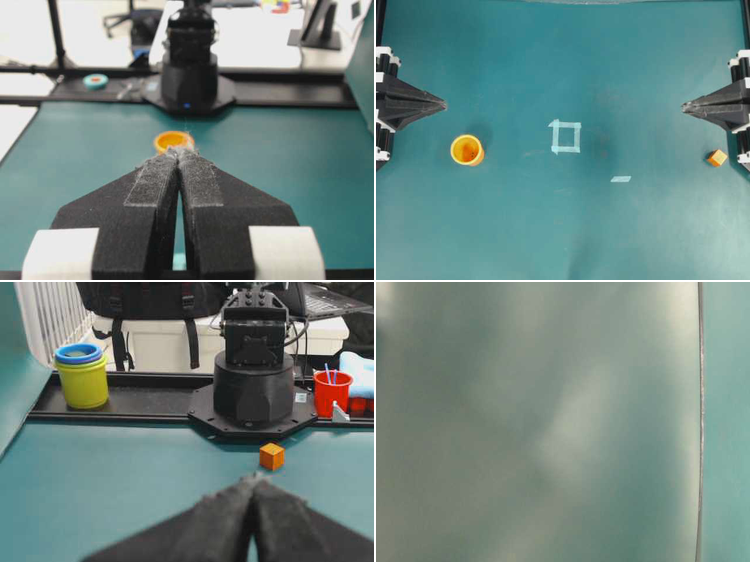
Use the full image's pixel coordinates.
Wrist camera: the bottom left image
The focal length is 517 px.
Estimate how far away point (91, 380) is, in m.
0.826
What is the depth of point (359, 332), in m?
1.712
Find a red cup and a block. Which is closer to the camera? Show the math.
Red cup: at (333, 392), depth ≈ 79.7 cm
Block: at (272, 456), depth ≈ 68.5 cm
Depths: 68.5 < 79.7
Answer: block
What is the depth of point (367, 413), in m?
0.857
